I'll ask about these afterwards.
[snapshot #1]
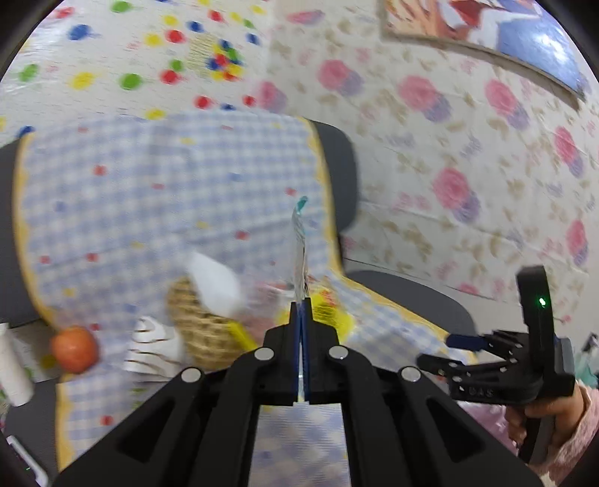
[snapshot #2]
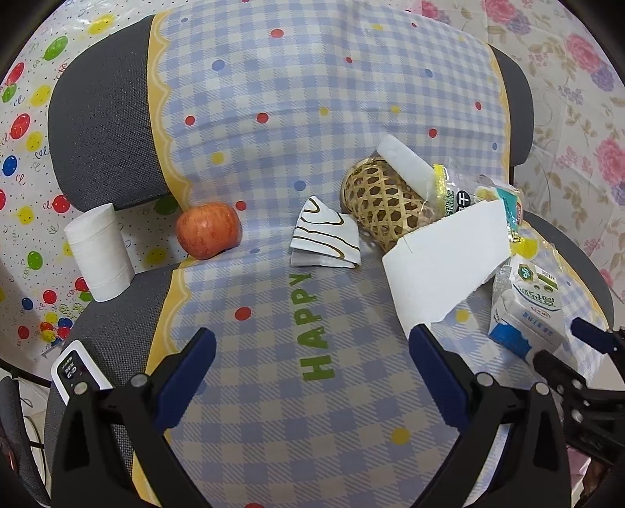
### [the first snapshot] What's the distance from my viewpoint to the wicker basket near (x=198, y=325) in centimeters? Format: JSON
{"result_cm": 23.7}

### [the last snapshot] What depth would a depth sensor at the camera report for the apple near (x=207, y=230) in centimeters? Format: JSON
{"result_cm": 25.5}

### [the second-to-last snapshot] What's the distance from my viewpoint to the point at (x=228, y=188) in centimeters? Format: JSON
{"result_cm": 35.3}

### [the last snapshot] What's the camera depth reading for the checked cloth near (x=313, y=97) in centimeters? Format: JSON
{"result_cm": 22.8}

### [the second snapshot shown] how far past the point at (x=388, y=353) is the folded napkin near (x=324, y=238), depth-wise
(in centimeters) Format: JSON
{"result_cm": 8.2}

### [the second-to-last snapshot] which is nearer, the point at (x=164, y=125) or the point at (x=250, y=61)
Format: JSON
{"result": "point at (x=164, y=125)"}

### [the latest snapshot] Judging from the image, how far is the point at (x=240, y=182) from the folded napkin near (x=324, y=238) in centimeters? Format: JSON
{"result_cm": 13.2}

